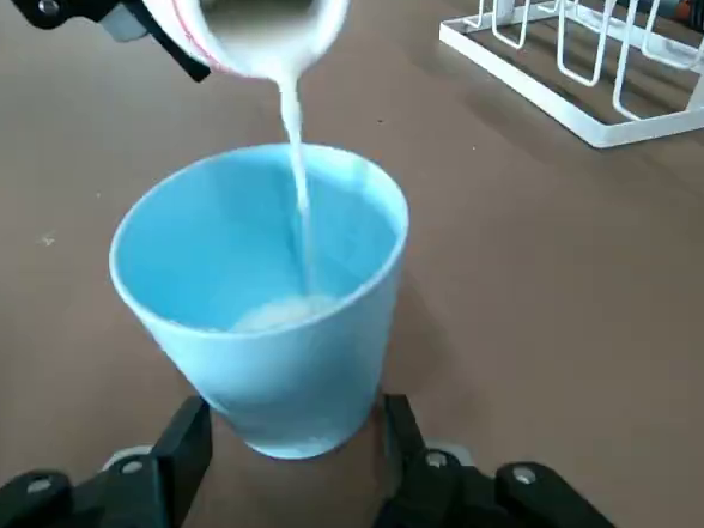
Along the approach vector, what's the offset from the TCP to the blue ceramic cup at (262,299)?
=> 0.022m in the pointing direction.
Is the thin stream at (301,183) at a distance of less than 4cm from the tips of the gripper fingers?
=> no
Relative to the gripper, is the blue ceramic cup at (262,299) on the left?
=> yes
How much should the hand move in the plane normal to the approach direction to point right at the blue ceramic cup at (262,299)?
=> Shift 0.015m left and 0.033m up.
